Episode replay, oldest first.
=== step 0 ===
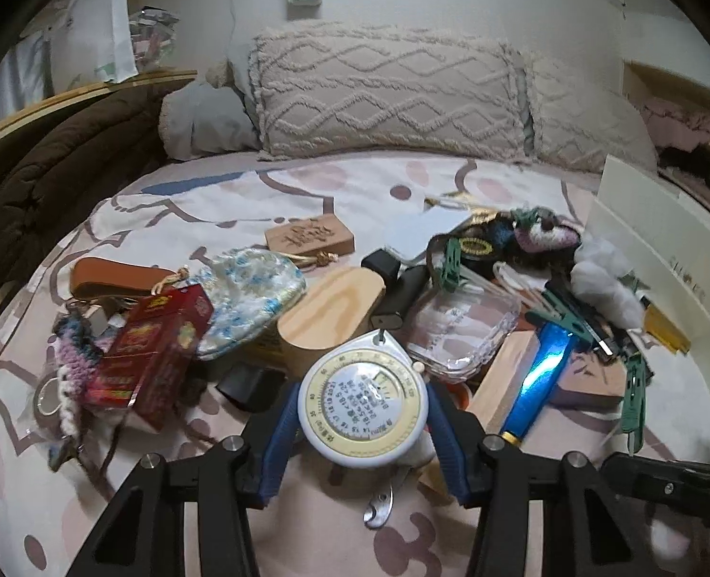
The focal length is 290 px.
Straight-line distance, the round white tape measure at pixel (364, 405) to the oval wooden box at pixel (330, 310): 7.1 centimeters.
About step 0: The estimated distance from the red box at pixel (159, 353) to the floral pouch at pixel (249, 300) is 6.4 centimeters.
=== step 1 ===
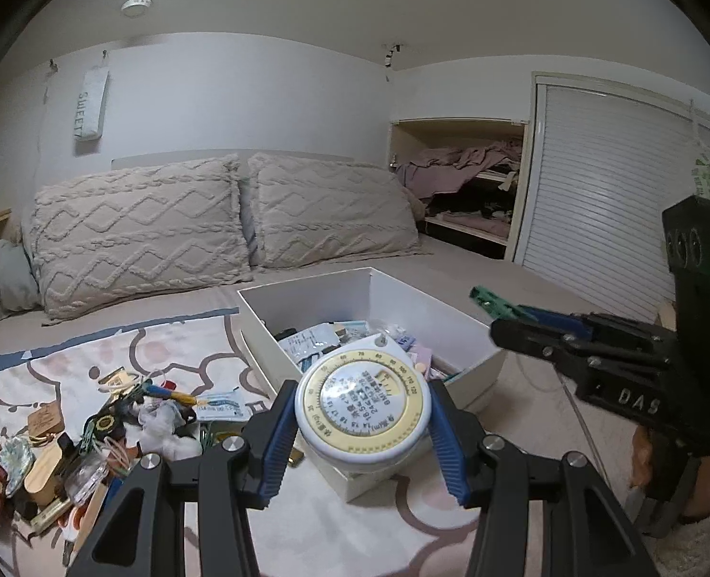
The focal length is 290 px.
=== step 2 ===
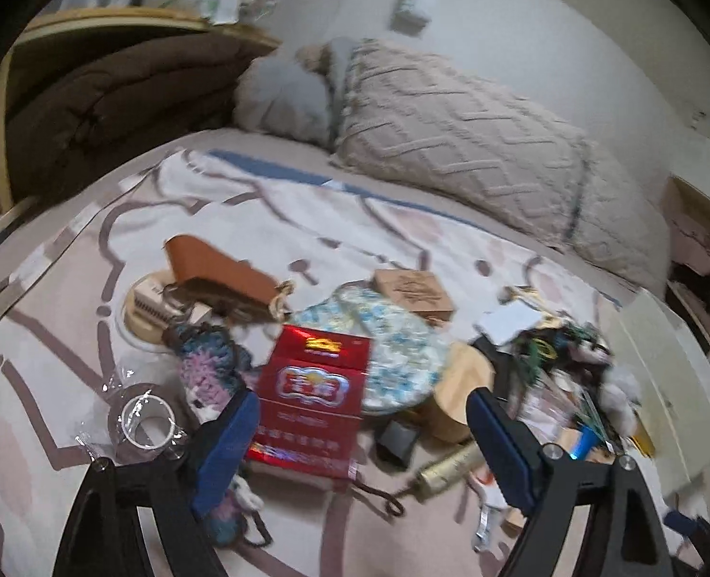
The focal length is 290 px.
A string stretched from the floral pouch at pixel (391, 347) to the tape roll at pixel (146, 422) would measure 15.6 centimeters.
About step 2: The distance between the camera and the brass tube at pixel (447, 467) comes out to 14.8 centimeters.
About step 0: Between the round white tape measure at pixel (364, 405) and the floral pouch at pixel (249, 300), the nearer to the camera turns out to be the round white tape measure.
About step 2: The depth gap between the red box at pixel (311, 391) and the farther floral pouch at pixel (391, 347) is 6.1 centimeters.
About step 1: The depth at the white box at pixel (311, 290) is 49.4 centimeters.
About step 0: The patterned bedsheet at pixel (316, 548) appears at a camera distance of 8.6 centimeters.
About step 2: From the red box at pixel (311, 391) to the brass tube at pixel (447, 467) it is 9.8 centimeters.
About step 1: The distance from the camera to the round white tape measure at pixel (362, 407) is 9.4 centimeters.
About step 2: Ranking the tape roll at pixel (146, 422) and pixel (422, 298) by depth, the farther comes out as pixel (422, 298).
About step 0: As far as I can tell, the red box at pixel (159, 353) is 11.2 centimeters from the camera.
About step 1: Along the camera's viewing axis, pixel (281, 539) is 18.3 centimeters out.
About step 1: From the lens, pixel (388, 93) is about 136.9 centimeters away.
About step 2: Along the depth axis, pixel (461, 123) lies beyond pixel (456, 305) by 26.0 centimeters.
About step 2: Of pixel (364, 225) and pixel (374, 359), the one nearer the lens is pixel (374, 359).
